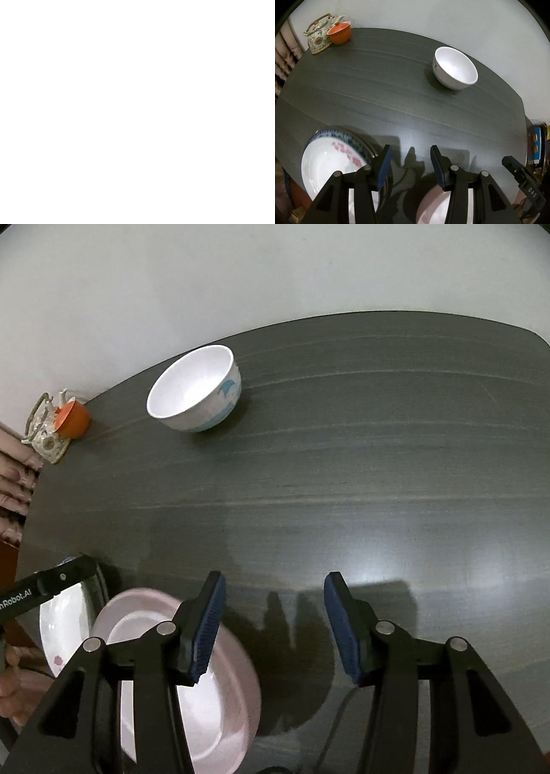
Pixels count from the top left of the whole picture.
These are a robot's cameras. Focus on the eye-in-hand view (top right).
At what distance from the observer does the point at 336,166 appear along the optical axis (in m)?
0.13

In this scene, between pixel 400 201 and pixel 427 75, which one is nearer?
pixel 400 201

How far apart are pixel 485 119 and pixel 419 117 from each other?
177 millimetres

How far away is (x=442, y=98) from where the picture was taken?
21.6 centimetres

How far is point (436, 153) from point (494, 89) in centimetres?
34.8

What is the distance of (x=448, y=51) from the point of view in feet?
0.66

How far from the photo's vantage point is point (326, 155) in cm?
12.9

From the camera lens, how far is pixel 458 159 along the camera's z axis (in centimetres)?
18.3

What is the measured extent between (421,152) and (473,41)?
37.1cm

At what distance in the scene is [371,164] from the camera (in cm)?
7.9

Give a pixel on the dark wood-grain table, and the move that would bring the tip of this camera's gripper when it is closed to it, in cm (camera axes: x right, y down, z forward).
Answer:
[377,96], offset (-6.2, -7.5, 6.2)

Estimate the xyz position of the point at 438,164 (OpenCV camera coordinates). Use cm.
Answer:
(2.3, 3.8, 7.9)

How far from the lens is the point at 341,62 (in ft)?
0.67

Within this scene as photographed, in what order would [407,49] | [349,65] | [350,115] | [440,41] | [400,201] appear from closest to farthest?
[400,201] → [350,115] → [349,65] → [407,49] → [440,41]

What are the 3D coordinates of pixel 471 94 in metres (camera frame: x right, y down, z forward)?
(0.154, -0.060, 0.238)

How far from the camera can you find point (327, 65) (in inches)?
7.65

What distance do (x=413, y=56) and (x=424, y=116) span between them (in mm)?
160

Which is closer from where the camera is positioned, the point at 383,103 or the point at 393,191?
the point at 393,191
